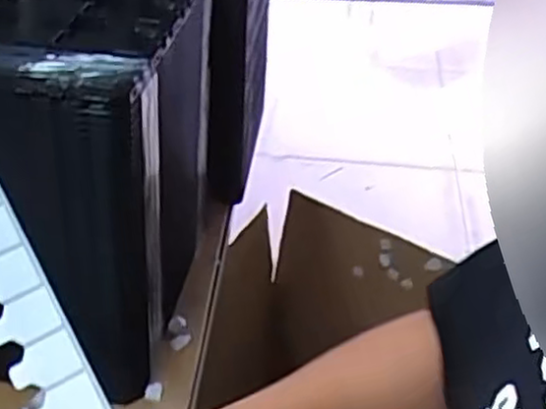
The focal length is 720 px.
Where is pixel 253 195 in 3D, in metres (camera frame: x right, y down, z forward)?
(-0.064, -0.030, 2.272)

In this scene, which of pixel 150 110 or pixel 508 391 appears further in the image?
pixel 150 110

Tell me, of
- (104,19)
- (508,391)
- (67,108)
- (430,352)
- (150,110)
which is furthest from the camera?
(104,19)

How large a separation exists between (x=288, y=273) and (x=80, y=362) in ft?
3.354

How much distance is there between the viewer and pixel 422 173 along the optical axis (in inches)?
94.37

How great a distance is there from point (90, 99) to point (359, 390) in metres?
0.336

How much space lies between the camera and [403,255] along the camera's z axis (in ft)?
3.858

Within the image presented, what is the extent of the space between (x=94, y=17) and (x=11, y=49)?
0.391 feet

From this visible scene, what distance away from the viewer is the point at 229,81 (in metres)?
1.161

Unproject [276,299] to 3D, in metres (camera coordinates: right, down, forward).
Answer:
(0.005, 0.173, 1.334)

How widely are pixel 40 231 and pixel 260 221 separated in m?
0.612

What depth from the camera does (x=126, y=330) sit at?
79.5 cm

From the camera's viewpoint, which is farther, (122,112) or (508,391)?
(122,112)

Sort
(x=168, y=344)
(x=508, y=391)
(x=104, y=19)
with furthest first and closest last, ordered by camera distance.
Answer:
(x=168, y=344) → (x=104, y=19) → (x=508, y=391)

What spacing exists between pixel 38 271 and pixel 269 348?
108.0cm

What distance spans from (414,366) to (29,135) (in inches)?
14.67

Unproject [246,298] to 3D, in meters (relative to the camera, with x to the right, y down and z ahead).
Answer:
(-0.050, 0.170, 1.317)

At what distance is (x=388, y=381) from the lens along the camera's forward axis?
1.406 ft

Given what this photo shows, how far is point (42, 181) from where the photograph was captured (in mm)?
645

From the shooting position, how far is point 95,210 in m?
0.699

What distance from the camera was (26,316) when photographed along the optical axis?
0.298m

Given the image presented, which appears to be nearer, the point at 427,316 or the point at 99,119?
the point at 427,316

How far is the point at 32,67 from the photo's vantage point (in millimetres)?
638
